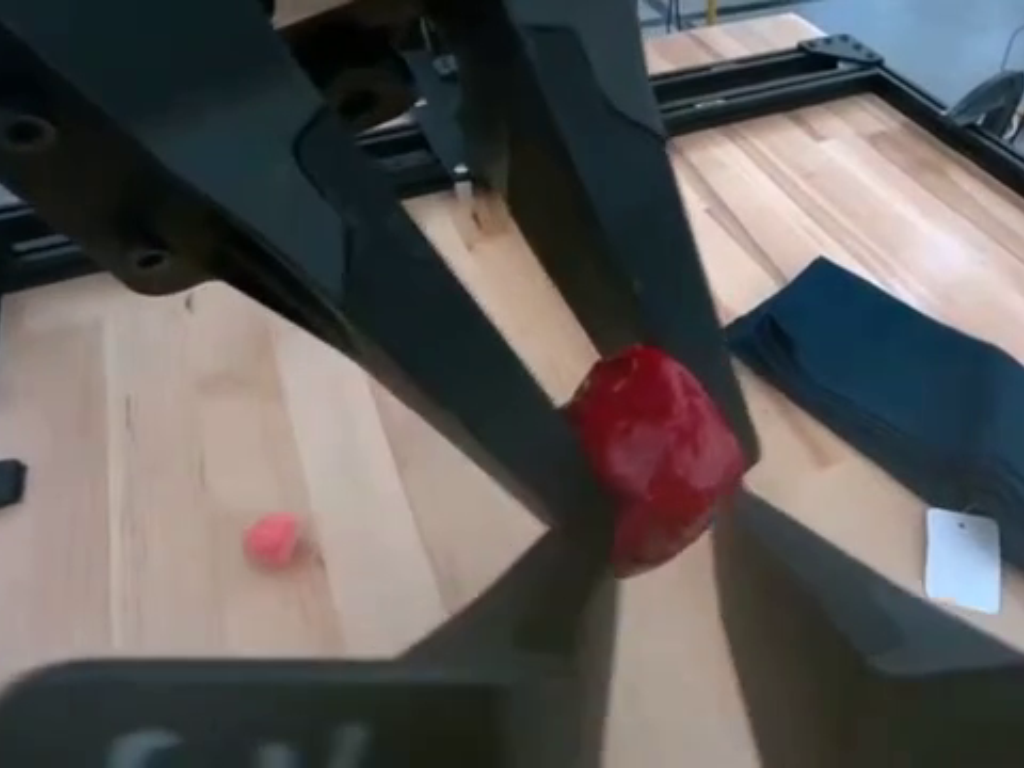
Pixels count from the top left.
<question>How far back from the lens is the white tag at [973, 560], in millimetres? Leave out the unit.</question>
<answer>346</answer>
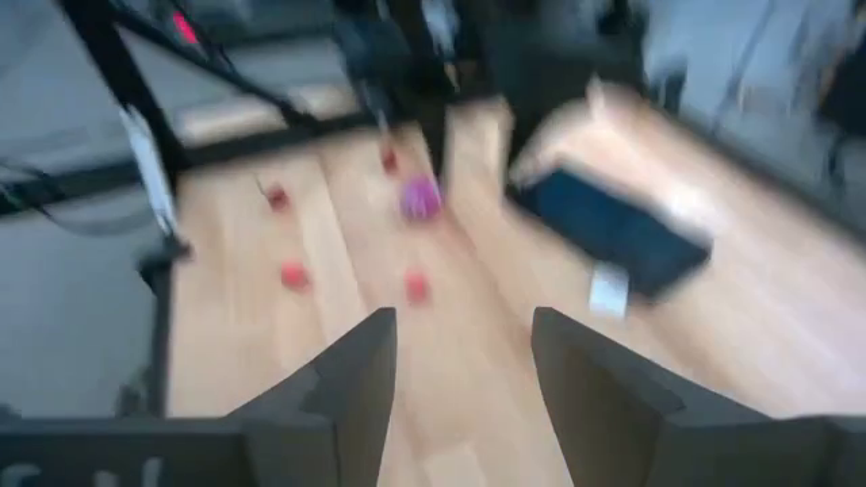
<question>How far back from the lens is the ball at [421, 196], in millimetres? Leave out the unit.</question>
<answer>533</answer>
